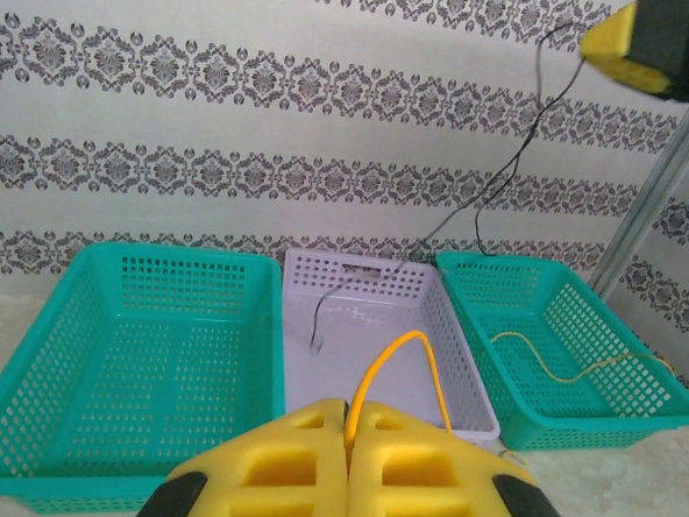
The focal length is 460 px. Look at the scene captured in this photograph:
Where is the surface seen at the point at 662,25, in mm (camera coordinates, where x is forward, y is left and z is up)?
(282, -199, 146)

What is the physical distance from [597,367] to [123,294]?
718mm

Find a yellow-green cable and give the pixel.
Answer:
(566, 381)

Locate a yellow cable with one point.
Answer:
[406, 335]

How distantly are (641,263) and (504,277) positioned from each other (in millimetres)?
334

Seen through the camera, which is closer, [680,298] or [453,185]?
[453,185]

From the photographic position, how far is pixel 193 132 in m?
0.60

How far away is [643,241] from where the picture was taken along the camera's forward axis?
91.2 cm

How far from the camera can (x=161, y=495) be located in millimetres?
60

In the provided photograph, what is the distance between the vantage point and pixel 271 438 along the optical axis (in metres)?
0.07

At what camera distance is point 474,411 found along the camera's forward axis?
0.56 m

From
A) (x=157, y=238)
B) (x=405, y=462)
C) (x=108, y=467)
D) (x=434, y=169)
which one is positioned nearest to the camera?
(x=405, y=462)

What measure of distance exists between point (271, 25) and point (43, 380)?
474 mm

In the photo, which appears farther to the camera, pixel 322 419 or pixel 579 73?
pixel 579 73

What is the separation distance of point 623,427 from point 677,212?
0.53 meters

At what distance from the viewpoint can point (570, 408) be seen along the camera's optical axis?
66.8 centimetres

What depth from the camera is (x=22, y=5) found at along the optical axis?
47.5cm

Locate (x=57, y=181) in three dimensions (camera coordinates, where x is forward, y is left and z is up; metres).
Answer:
(0.583, 0.368, 0.099)

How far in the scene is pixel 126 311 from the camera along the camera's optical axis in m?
0.65
